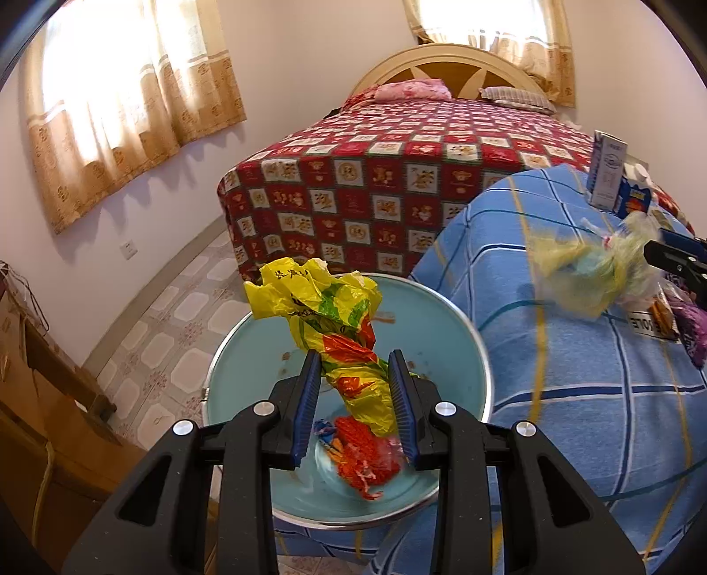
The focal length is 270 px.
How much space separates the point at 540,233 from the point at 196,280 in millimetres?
1607

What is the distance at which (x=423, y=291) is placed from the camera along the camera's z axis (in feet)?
0.770

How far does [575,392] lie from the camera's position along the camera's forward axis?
0.127 metres

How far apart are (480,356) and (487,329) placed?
4.0cm

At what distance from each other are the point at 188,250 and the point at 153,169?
60.0 cm

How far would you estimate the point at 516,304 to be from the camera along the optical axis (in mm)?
192

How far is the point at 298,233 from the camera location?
0.924 metres

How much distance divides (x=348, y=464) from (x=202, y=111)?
6.516 ft

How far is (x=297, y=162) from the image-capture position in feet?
2.373

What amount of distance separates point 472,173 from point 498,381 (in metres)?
0.567

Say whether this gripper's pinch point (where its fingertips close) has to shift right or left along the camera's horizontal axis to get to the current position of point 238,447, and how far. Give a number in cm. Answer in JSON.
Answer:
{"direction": "left", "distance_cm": 3.0}

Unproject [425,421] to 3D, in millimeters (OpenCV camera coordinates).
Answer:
(22, 39, 74)

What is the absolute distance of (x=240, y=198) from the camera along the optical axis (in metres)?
0.893

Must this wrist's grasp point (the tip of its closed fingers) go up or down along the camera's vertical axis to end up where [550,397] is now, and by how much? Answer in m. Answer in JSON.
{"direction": "down", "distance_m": 0.036}

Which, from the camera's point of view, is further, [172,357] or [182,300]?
[182,300]

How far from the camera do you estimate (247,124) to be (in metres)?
1.785

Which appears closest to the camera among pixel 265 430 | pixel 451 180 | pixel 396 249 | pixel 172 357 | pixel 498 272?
pixel 265 430

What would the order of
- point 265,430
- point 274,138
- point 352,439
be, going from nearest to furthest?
point 265,430, point 352,439, point 274,138

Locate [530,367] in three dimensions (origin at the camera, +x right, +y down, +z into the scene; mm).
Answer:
(123, 53, 156)

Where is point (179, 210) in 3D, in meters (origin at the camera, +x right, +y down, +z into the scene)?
(-1.116, -0.516, 1.426)

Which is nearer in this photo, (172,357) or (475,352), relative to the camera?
(475,352)

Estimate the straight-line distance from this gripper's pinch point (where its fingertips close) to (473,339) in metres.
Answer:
0.107

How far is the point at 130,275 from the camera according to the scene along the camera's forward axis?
116.2cm

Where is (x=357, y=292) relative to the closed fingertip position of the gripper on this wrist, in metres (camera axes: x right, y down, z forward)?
(0.002, -0.034, 0.008)

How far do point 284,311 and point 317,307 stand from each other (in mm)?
15

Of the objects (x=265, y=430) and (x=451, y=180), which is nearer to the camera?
(x=265, y=430)

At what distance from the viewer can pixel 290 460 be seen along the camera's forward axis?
62 millimetres
